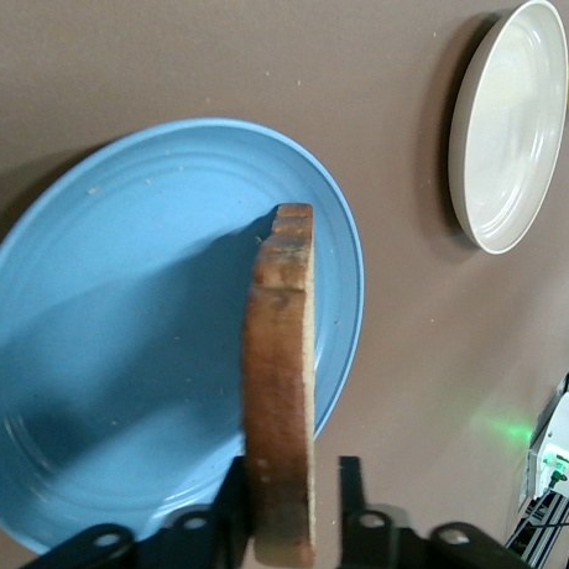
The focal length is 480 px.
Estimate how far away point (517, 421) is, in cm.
75.9
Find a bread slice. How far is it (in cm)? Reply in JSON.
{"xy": [282, 396], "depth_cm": 13.0}
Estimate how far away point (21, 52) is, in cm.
15.3
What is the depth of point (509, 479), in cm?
82.0
